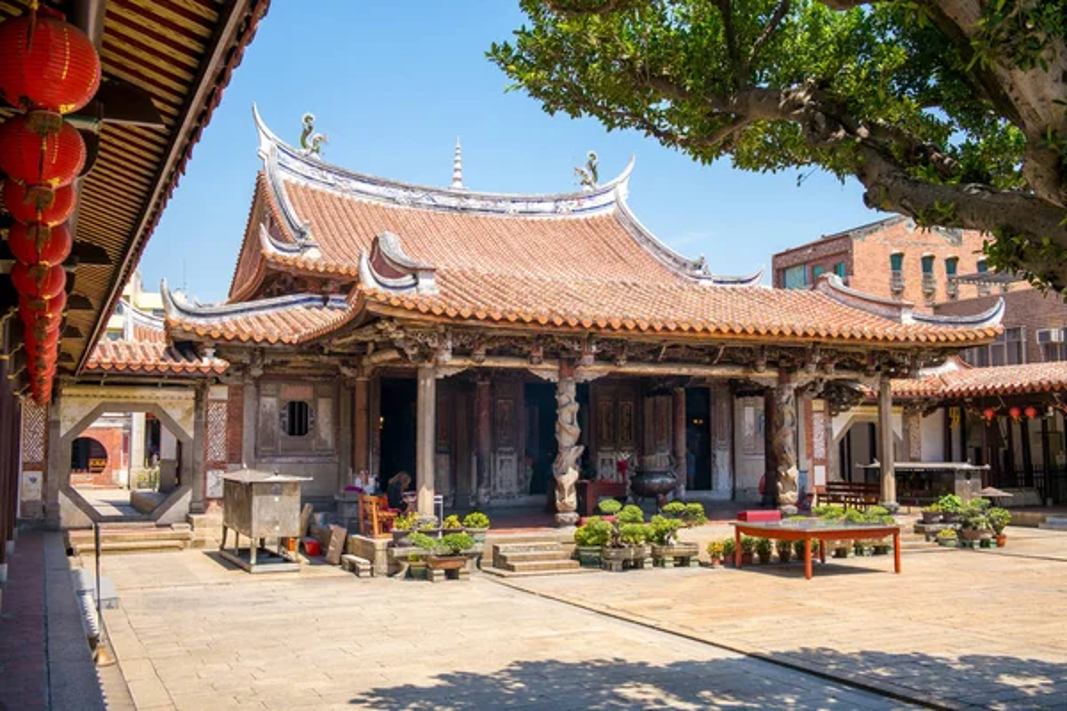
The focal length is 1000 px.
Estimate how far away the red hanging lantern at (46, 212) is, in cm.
372.3
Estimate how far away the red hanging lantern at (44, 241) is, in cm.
437.5
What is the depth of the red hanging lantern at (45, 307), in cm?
611.9
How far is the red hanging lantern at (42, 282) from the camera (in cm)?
516.0
